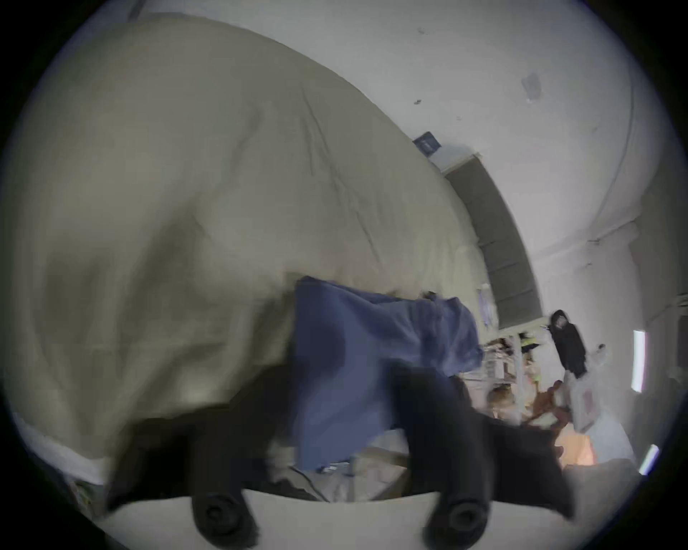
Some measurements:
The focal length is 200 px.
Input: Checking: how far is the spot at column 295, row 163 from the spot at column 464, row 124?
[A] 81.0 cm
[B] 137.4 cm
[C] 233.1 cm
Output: B
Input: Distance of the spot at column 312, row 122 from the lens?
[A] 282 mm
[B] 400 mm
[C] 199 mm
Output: A
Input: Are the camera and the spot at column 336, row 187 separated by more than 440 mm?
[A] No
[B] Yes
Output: A
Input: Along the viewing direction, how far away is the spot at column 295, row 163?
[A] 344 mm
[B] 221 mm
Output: B
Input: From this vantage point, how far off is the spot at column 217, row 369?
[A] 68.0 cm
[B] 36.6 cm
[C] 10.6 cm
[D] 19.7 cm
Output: C
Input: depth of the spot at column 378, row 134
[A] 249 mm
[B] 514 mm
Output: B
